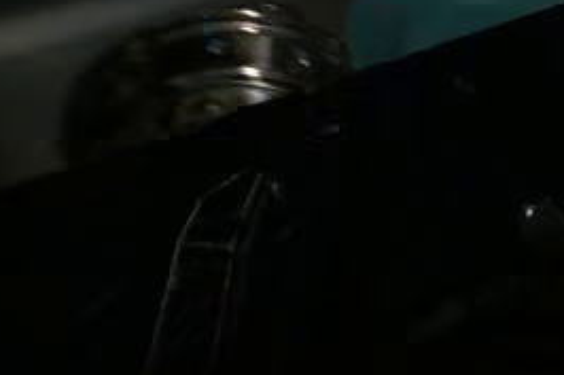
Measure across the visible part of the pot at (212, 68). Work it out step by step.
Physical size ≈ 15.1 cm
Edges: (64, 110), (329, 35)
Size in pixels = √((329 - 64)² + (110 - 35)²) = 275 px
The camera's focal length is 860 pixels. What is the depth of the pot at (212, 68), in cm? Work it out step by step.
Distance from the camera = focal length × physical size / size in pixels = 860 × 15.1 / 275 = 47.2 cm
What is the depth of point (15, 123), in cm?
49.9
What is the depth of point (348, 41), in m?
0.491
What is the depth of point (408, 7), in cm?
52.4
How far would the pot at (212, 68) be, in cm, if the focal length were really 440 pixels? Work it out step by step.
Distance from the camera = focal length × physical size / size in pixels = 440 × 15.1 / 275 = 24.2 cm
